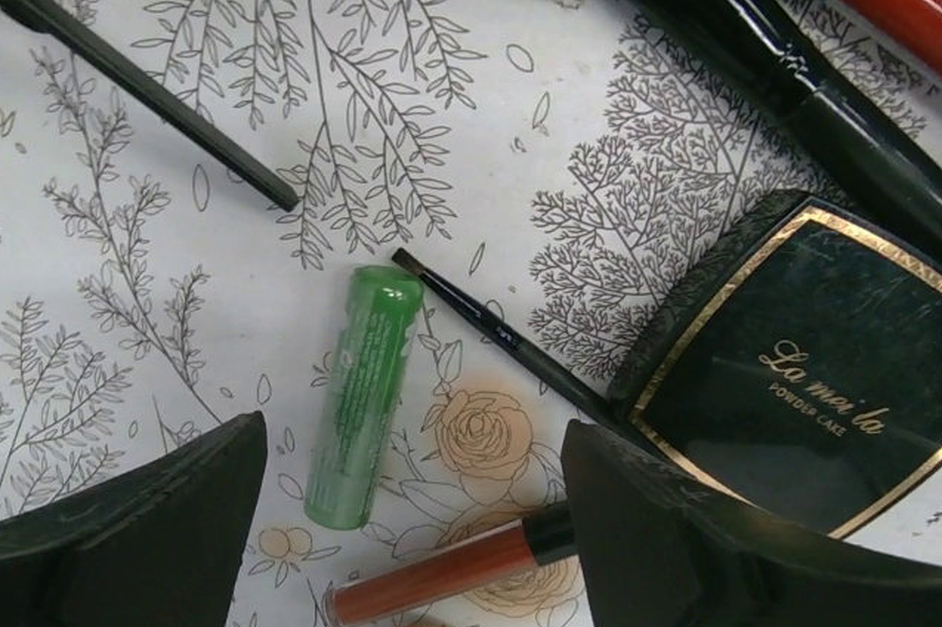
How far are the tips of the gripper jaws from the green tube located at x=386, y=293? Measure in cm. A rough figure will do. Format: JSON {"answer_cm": 3}
